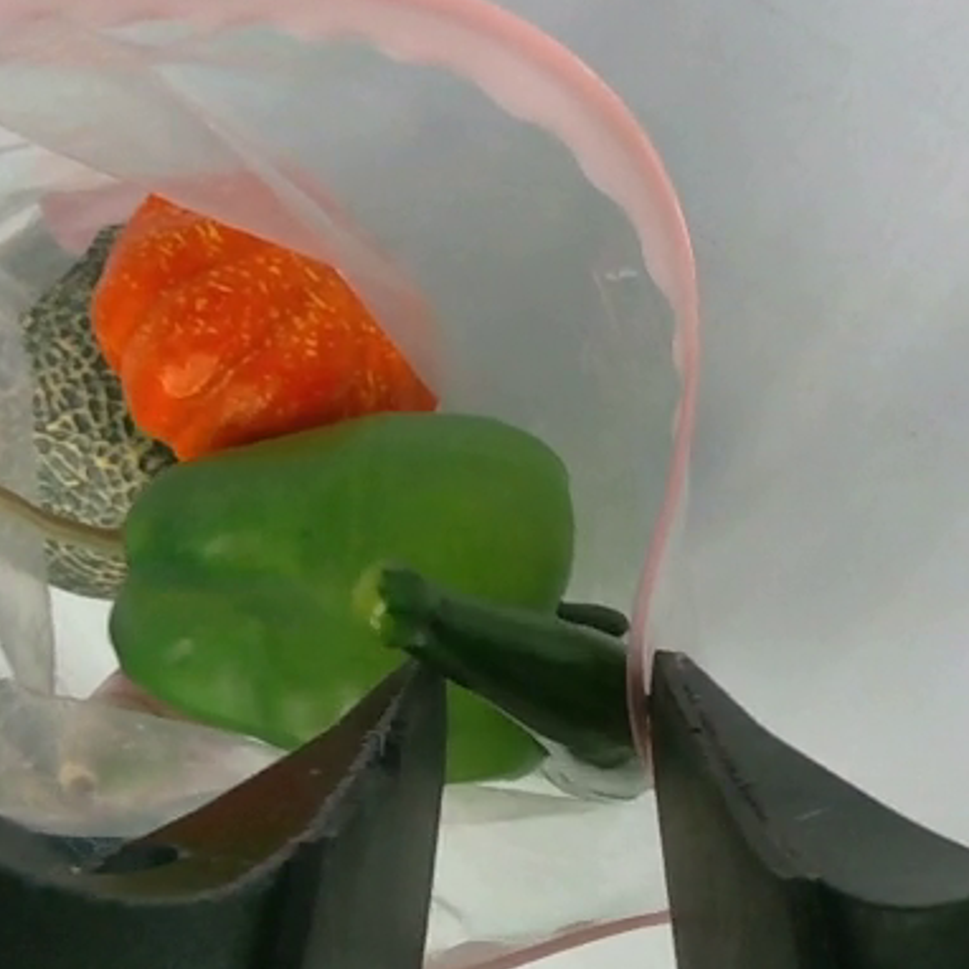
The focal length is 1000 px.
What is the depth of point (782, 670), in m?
0.33
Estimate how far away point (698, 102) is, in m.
0.33
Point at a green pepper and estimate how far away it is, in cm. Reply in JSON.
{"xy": [252, 541], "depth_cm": 18.0}
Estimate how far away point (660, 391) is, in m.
0.33
